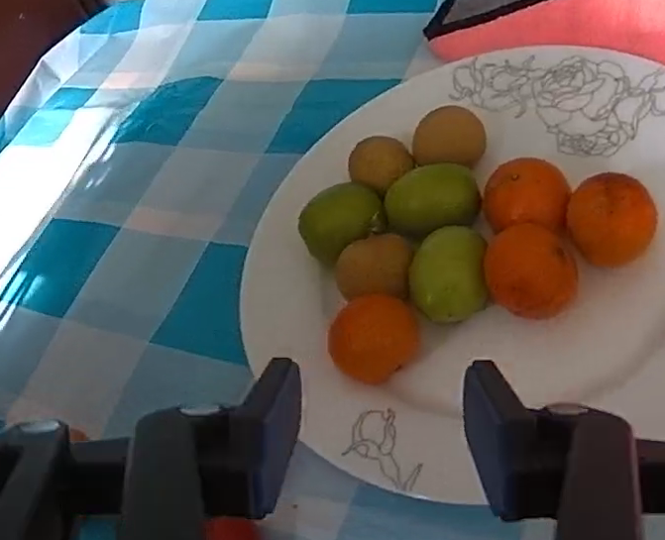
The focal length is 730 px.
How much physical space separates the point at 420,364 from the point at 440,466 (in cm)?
4.3

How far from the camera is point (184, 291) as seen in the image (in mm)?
320

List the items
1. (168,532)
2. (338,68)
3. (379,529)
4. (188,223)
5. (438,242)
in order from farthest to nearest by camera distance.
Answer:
(338,68) → (188,223) → (438,242) → (379,529) → (168,532)

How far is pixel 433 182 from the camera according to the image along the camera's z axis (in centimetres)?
26.8

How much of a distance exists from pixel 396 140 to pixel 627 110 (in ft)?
0.313

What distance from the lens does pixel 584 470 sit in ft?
0.261

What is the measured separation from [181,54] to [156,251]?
17.2 centimetres

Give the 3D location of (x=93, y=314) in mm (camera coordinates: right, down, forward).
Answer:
(-111, 22, 330)

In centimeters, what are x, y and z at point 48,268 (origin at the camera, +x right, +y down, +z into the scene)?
(-14.7, 0.1, 36.2)

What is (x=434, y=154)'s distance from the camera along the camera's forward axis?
28.6 cm

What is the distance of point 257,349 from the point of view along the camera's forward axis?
0.268 m

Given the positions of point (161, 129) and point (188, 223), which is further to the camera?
point (161, 129)

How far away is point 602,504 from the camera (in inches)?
2.83

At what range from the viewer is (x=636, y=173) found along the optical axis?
263 millimetres

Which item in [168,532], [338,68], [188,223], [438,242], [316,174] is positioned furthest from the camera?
[338,68]

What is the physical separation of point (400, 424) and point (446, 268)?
0.054 m

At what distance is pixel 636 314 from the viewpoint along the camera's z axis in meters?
0.228

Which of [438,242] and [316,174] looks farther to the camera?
[316,174]

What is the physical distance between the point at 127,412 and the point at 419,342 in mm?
126

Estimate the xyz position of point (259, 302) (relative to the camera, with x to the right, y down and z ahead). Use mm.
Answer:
(-28, 13, 282)

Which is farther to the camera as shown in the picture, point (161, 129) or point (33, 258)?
point (161, 129)

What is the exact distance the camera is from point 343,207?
275 millimetres

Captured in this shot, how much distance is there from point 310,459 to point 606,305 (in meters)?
0.112
